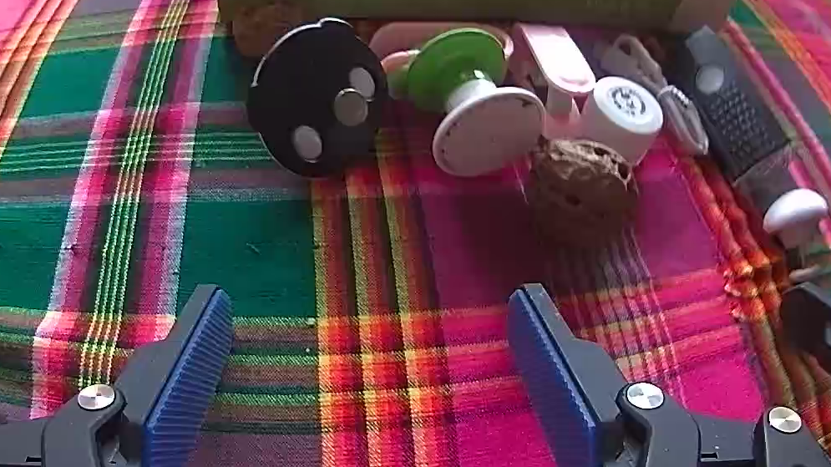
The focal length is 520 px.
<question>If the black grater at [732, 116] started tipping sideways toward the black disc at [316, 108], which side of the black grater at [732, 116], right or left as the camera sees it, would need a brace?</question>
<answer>left</answer>
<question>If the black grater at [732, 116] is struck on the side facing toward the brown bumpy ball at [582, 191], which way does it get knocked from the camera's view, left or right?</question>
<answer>right</answer>
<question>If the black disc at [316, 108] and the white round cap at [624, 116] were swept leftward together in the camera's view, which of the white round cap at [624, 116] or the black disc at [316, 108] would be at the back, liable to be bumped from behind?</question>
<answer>the white round cap</answer>
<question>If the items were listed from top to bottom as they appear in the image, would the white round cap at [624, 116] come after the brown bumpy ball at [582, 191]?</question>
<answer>no</answer>
